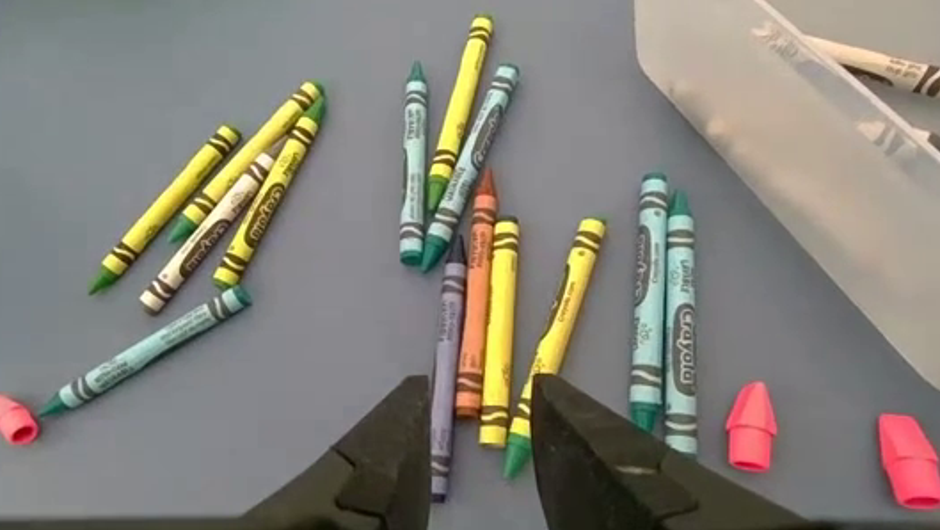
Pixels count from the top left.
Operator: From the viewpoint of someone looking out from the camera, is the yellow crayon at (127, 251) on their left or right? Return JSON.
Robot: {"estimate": "left"}
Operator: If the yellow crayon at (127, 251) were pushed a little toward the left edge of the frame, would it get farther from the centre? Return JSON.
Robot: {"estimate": "yes"}
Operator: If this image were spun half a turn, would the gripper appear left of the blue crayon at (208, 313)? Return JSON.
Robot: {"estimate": "yes"}
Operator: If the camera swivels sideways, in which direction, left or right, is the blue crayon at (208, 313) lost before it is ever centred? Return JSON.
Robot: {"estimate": "right"}
